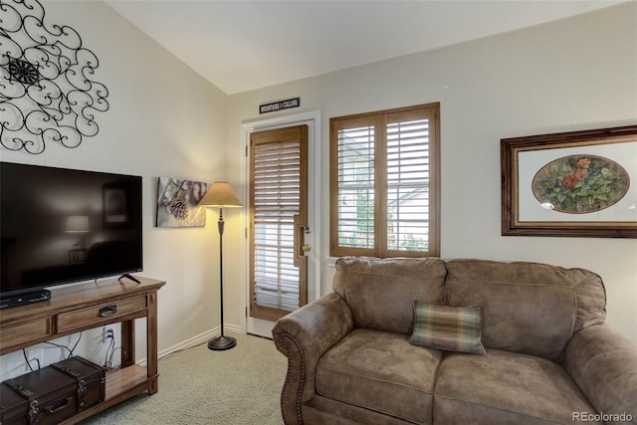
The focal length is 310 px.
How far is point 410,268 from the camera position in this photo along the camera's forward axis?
221 centimetres

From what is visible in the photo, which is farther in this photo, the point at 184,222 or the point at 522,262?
the point at 184,222

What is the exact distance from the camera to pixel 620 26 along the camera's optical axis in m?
2.00

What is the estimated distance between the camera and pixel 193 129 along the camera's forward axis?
10.2 feet

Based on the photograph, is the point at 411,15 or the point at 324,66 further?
the point at 324,66

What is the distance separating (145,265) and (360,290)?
1.82 metres

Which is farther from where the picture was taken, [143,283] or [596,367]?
[143,283]

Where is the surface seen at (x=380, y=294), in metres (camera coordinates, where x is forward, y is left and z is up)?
(2.19, -0.44, -0.57)

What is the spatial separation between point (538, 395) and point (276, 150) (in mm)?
2678

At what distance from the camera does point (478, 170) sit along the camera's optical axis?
2.37m

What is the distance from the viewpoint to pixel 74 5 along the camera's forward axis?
2.21 metres

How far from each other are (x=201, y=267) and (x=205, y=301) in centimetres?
37

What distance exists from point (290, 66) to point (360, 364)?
2536mm

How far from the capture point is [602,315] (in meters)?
1.78

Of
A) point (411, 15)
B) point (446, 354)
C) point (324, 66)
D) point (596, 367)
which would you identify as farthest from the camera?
point (324, 66)

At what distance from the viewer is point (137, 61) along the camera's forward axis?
262 cm

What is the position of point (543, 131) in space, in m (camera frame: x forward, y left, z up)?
(2.18, -1.58, 0.56)

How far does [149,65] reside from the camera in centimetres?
271

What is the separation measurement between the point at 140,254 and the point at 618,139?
336 cm

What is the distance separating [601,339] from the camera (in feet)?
5.07

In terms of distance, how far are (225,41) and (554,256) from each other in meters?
3.05

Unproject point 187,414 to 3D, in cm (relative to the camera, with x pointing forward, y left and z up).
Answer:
(201, 84, -130)

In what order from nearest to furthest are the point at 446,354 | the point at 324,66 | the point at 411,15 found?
the point at 446,354 < the point at 411,15 < the point at 324,66
